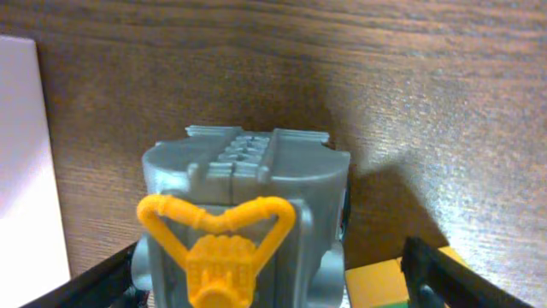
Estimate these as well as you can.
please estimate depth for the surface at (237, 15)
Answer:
105 mm
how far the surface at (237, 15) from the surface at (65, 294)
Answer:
100 mm
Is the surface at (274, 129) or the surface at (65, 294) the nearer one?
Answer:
The surface at (65, 294)
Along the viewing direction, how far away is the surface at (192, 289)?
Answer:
49 mm
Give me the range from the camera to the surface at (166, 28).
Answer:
108 mm
